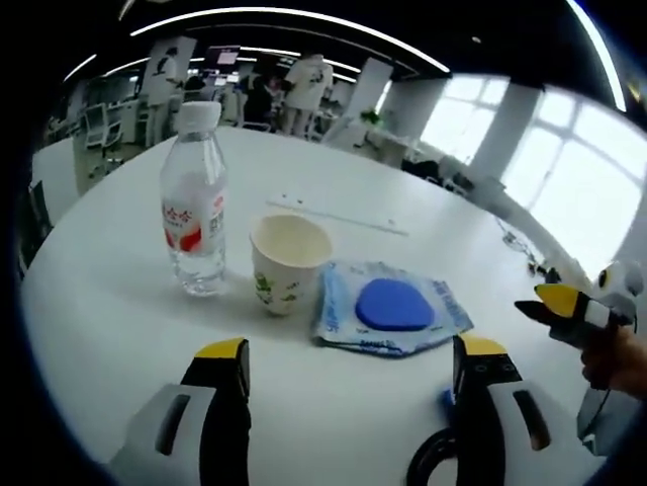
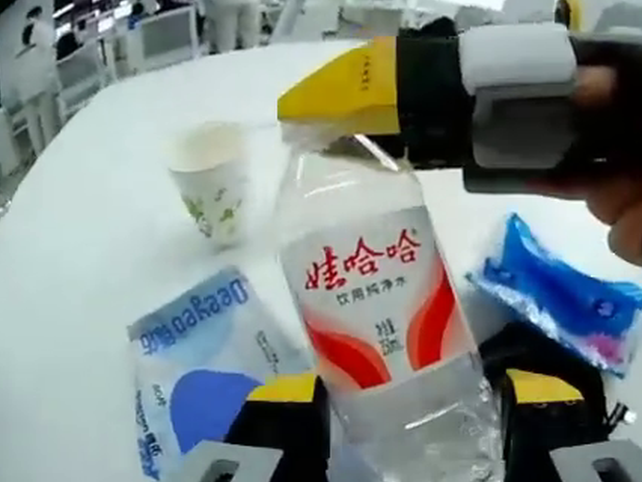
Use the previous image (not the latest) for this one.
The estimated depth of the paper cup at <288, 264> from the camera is 152 millimeters.
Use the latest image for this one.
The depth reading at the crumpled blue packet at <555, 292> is 175 millimeters.
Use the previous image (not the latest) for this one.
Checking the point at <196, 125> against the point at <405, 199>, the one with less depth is the point at <196, 125>.
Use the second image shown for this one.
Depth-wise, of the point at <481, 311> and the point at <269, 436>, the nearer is the point at <269, 436>.
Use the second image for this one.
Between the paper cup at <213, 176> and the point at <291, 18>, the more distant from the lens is the point at <291, 18>.
